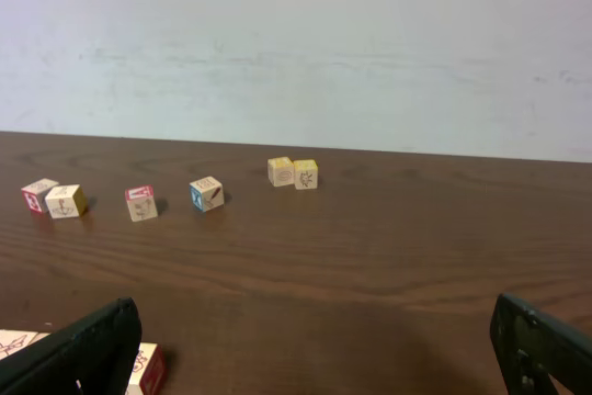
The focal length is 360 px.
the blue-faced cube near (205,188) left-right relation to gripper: left
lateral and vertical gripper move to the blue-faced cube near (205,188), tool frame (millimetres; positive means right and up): -124, -96
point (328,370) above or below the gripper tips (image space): below
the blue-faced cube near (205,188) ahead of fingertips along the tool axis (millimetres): 317
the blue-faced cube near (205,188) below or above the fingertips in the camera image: above
